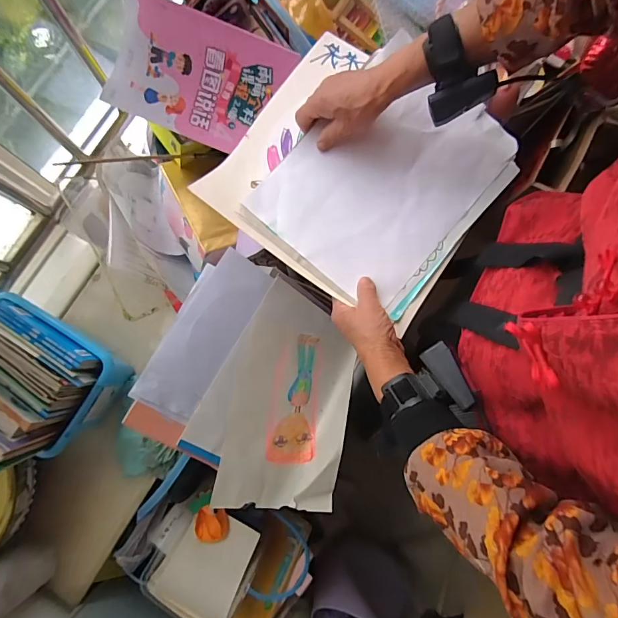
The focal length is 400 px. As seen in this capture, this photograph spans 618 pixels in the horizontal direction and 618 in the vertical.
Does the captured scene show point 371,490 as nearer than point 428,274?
No

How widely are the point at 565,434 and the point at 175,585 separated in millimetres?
675

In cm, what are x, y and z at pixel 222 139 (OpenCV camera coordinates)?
(-14.5, -28.4, 66.2)

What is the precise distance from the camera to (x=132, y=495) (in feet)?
2.896

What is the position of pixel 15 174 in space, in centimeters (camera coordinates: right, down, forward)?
(-49.6, -22.8, 65.9)

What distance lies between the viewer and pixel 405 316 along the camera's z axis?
497mm

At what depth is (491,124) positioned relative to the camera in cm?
55.0

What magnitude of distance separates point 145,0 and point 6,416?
647 millimetres

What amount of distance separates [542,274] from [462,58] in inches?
8.95

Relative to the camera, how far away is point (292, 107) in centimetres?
54.7

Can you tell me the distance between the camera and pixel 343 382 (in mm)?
687

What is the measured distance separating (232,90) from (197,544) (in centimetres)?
79.9

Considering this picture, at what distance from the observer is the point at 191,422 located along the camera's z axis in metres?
0.569

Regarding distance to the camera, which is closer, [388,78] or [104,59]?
[388,78]

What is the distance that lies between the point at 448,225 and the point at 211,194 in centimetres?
30.8

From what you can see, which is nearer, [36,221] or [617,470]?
[617,470]

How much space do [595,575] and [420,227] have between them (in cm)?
38.7

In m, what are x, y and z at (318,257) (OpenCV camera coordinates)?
(0.011, -0.065, 0.511)

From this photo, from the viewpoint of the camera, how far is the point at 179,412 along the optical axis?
0.561 m

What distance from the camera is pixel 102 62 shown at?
0.841 metres

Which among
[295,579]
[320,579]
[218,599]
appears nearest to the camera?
[218,599]

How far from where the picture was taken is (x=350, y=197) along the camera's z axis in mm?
534

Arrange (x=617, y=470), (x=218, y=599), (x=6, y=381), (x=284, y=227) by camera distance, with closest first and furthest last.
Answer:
(x=617, y=470), (x=284, y=227), (x=6, y=381), (x=218, y=599)
